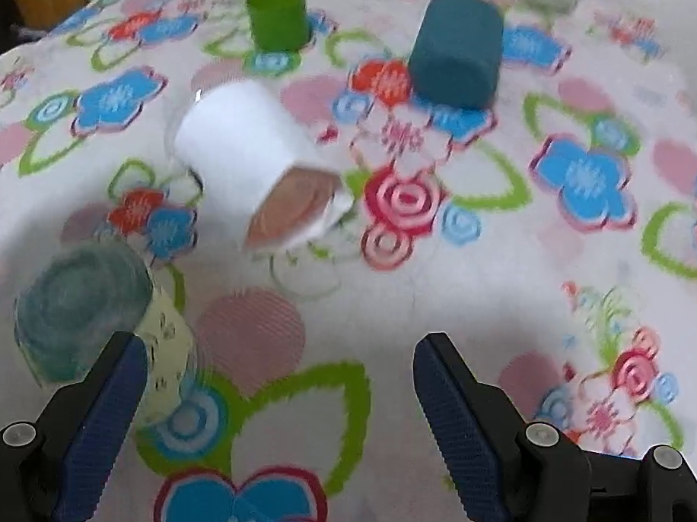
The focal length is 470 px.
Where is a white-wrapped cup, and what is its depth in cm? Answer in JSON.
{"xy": [272, 187], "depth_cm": 21.0}
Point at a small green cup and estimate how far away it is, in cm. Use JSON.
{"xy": [275, 8], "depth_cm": 39.2}
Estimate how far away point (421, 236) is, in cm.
25.1
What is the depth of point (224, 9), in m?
0.467
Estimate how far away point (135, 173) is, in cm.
31.4
